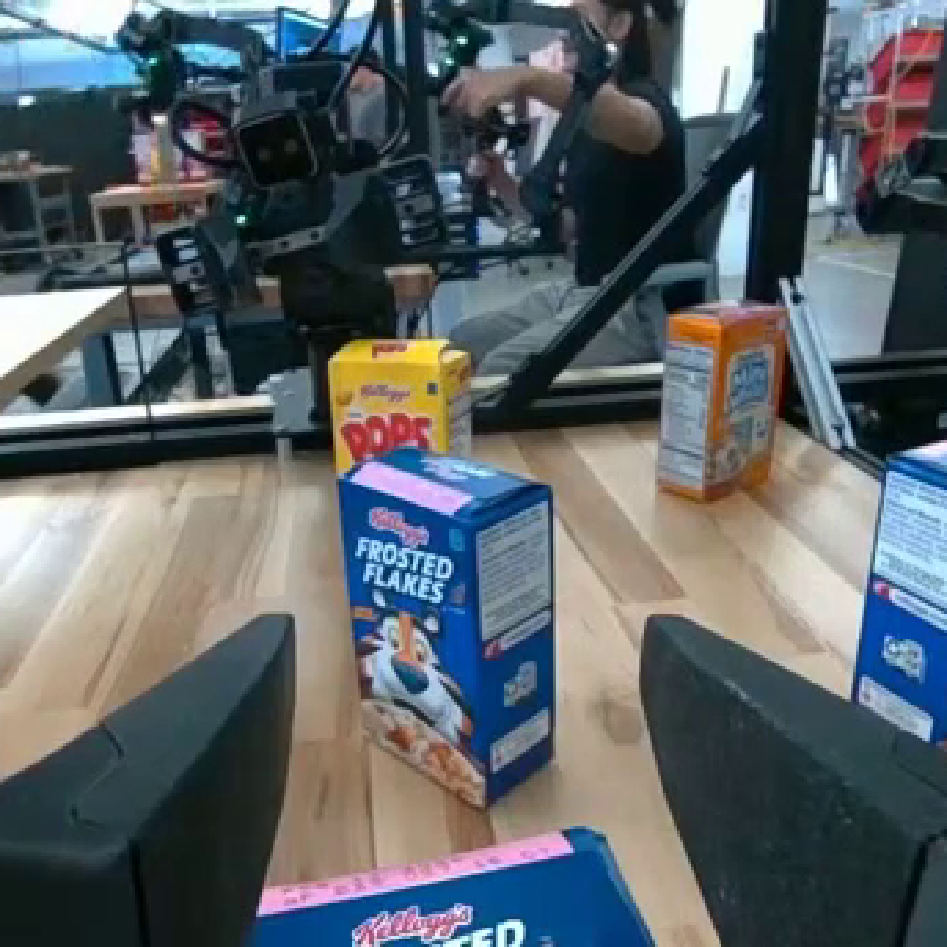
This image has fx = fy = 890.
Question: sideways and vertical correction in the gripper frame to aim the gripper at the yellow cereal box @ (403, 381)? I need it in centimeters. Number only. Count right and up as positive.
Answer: -1.0, -4.2

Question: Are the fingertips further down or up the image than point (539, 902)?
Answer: up

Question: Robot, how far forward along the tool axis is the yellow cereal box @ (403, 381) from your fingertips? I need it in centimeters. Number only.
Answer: 35.3

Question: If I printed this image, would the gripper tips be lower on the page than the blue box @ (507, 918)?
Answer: no

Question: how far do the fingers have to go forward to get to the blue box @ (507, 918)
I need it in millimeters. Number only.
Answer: 10

